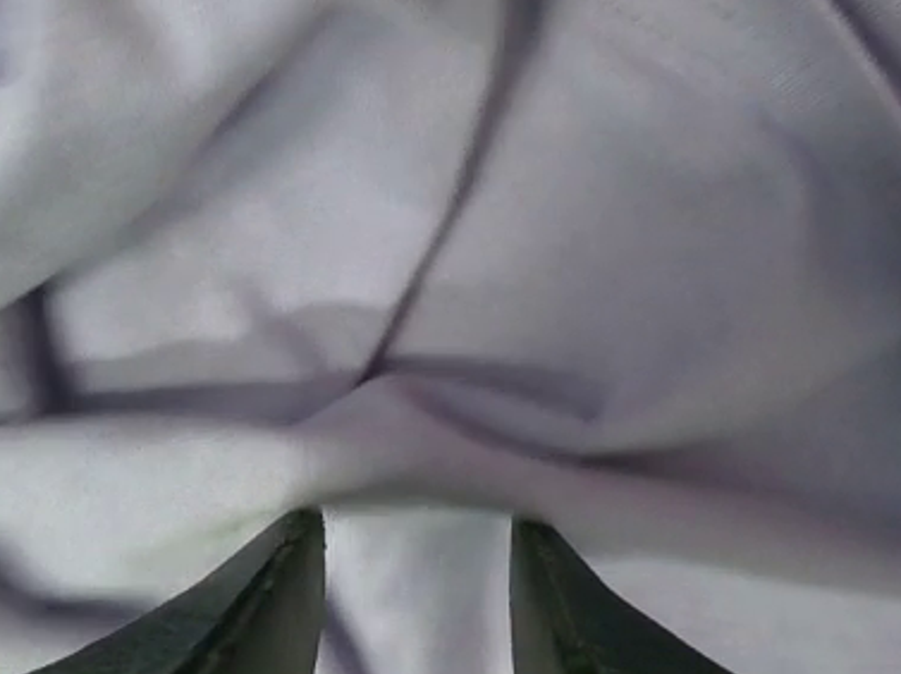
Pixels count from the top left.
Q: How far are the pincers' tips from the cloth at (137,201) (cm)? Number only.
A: 6.4
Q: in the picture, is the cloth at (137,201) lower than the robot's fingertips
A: no
